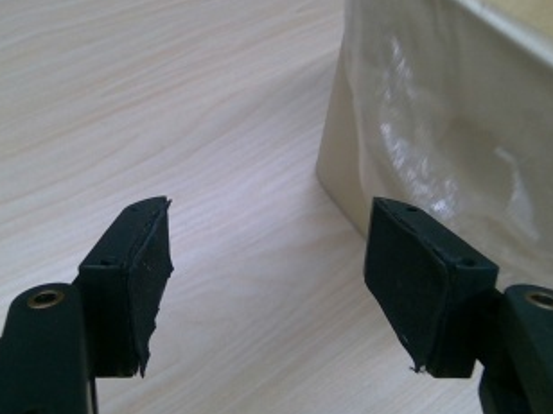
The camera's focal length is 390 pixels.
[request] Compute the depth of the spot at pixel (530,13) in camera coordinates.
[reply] approximately 9.5 inches
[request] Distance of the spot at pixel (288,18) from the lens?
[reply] approximately 12.9 inches
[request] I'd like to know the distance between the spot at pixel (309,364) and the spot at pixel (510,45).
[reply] approximately 6.3 inches
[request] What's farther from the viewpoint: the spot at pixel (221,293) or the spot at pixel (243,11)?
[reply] the spot at pixel (243,11)
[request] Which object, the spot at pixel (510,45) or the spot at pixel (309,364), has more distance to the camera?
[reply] the spot at pixel (309,364)
